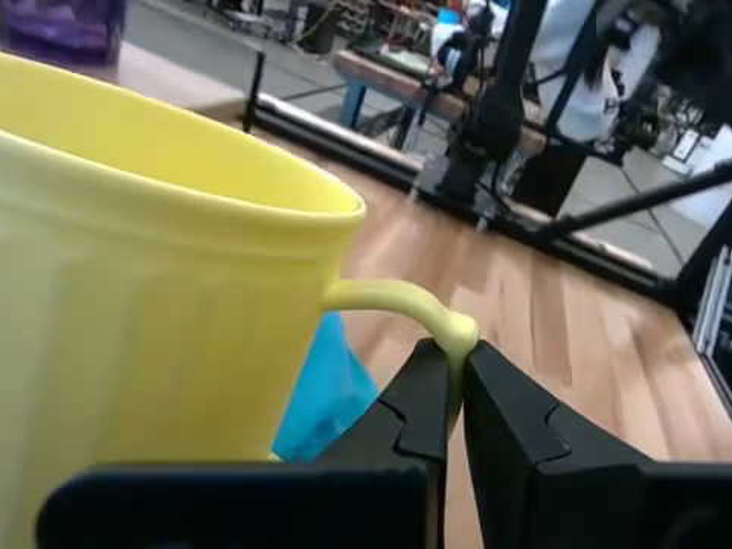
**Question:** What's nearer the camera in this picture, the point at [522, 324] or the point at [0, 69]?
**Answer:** The point at [0, 69].

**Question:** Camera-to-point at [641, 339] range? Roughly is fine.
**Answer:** 57 centimetres.

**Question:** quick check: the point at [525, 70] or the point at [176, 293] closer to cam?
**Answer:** The point at [176, 293].

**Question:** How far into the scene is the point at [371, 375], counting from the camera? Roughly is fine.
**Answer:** 38 centimetres.

